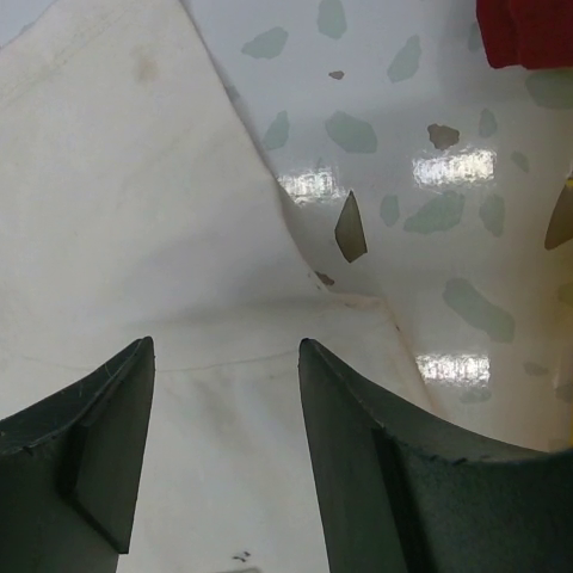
[request] How far from the tips of my gripper is the cloth at (536, 35) (millimeters)? Reply in plain English.
[reply] Straight-line range from the fingertips to the cloth at (536, 35): 115 millimeters.
